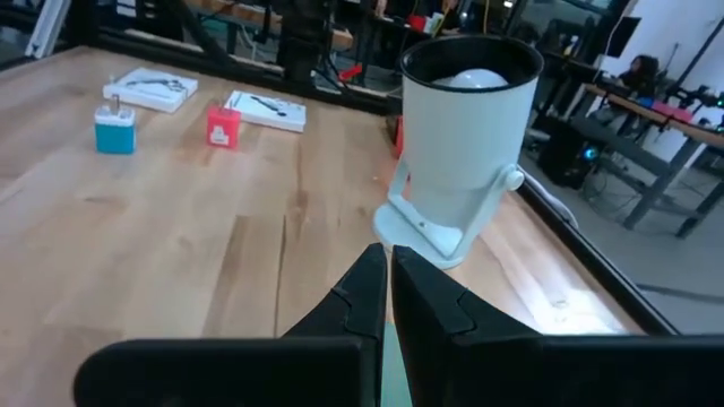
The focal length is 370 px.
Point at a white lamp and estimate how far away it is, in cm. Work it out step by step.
Pixel: (471, 74)
Edges: (404, 141), (516, 160)
Span in pixels = √((516 − 404)² + (160 − 141)²) = 114 px
Physical span ≈ 9.5 cm
Distance = focal length × physical span ÷ span in pixels = 370 × 9.5 ÷ 114 = 30.8 cm
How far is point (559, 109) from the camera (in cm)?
358.2
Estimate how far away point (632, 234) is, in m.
2.854
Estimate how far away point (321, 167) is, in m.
0.475
